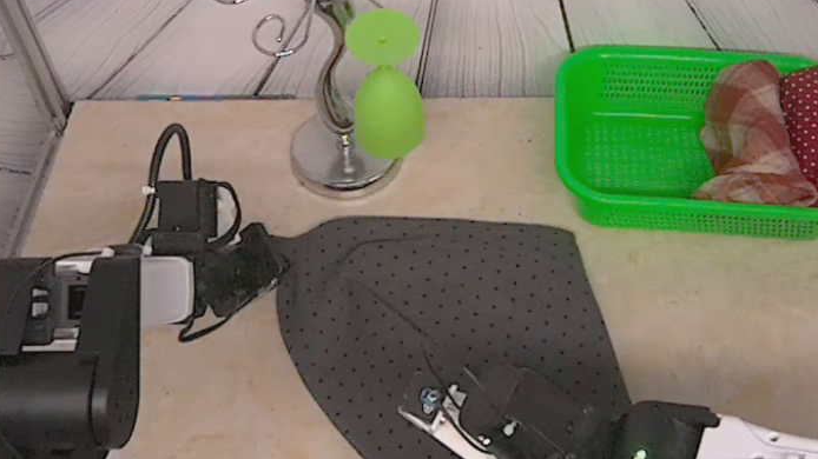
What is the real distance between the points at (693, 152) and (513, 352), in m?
0.396
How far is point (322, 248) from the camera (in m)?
1.049
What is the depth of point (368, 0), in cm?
93.9
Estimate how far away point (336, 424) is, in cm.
92.6
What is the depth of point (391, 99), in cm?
96.2
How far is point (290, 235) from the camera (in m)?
1.087
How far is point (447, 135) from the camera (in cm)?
121.5
